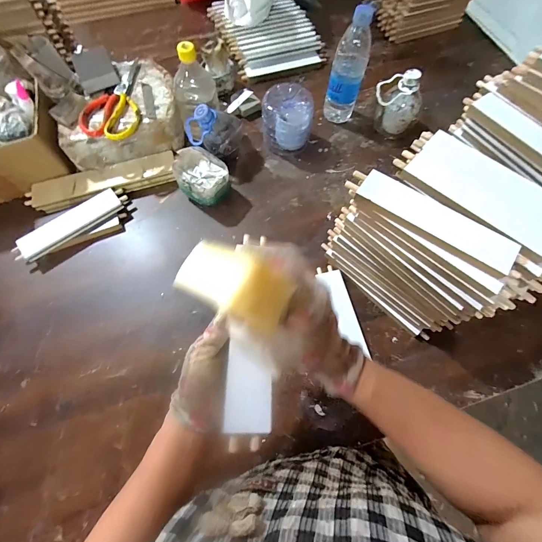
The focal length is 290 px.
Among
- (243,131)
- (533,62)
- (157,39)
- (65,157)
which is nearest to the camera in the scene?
(533,62)

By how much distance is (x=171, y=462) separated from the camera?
11.13 inches

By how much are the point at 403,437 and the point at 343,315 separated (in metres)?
0.25

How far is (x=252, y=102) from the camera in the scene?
0.67m

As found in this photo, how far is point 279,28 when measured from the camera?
2.393ft

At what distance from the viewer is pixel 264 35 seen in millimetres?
723

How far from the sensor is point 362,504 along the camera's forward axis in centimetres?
23.1

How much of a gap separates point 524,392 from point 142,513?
1533mm

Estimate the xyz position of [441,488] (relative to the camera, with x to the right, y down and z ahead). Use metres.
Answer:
(0.150, 0.191, 0.261)

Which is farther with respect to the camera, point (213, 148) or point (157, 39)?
point (157, 39)

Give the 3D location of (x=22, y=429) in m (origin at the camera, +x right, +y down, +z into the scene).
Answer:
(-0.380, 0.242, 0.449)

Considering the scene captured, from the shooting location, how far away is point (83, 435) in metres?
0.45

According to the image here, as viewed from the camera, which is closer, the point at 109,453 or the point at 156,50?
the point at 109,453

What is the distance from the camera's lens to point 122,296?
52.5cm

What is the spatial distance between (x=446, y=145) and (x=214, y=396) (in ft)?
1.43

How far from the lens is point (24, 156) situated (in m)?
0.53

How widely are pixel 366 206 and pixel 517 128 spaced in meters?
0.28

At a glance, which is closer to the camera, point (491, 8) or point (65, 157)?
point (65, 157)

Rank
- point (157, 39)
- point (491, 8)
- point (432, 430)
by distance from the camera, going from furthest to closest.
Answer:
point (491, 8) → point (157, 39) → point (432, 430)

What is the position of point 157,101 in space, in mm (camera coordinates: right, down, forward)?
(-221, -328, 569)

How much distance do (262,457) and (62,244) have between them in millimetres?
508

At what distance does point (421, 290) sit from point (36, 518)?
62.0cm

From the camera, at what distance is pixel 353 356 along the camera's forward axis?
27.6cm
